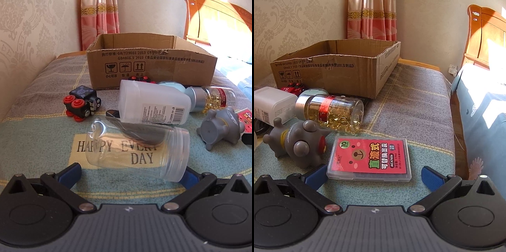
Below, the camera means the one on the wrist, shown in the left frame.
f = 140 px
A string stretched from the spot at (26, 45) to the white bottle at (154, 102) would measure 36.4 centimetres.
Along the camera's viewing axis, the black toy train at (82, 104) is 19.0 centimetres out.
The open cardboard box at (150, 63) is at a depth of 23.2 centimetres.
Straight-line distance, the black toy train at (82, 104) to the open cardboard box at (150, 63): 13.5 centimetres.
